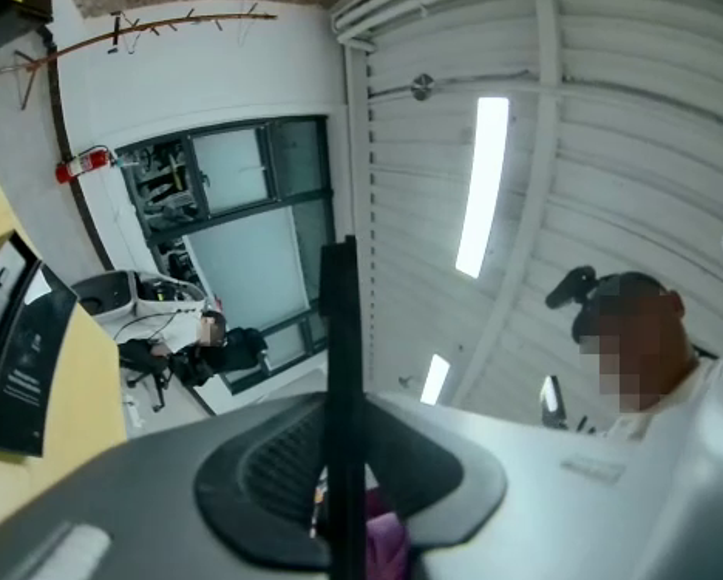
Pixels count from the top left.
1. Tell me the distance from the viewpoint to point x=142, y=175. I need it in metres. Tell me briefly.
1.37 metres, roughly.
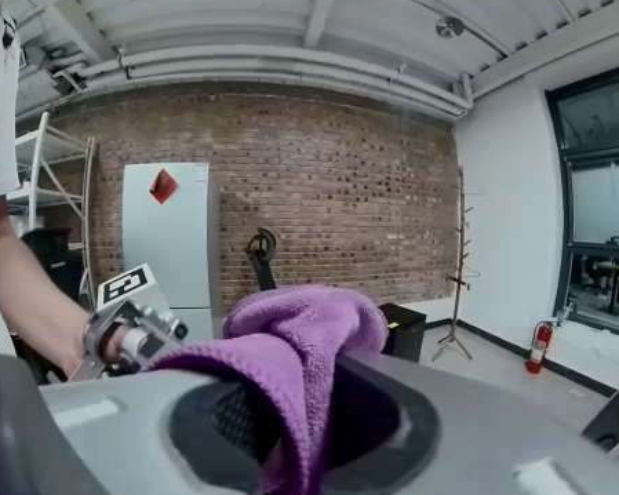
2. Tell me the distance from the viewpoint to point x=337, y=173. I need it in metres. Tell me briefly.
1.77 metres, roughly.
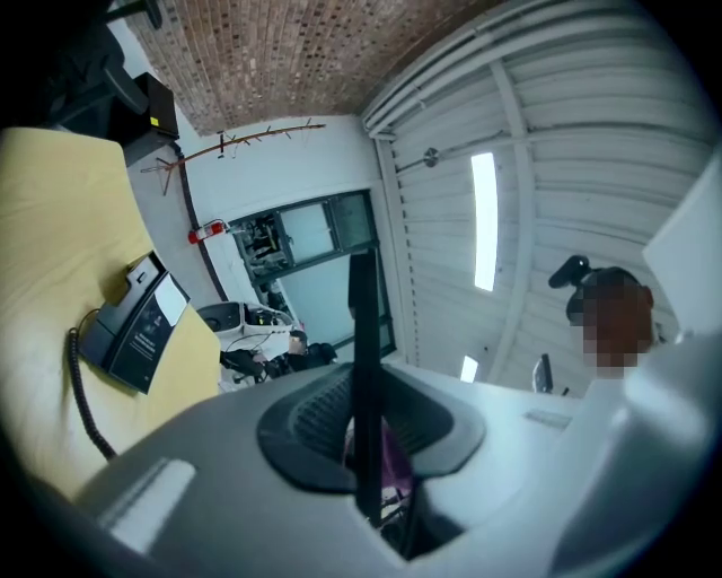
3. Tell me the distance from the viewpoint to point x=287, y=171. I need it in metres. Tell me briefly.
1.71 metres, roughly.
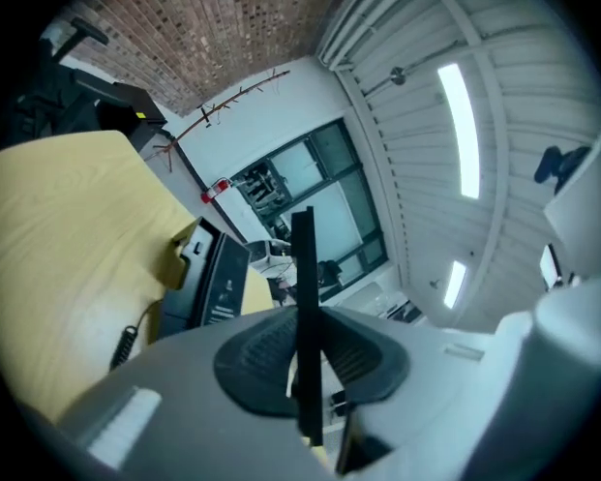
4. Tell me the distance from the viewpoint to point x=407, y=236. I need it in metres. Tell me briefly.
2.63 metres, roughly.
